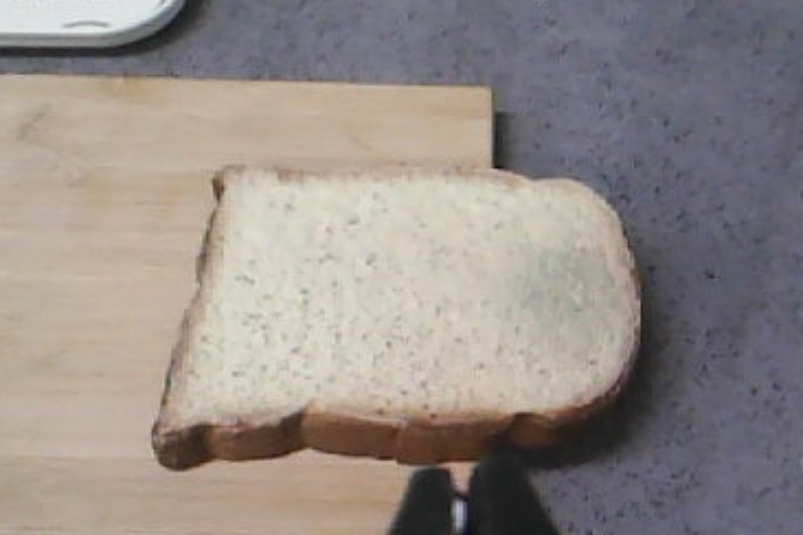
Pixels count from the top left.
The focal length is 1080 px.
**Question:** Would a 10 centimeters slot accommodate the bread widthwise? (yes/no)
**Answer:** No

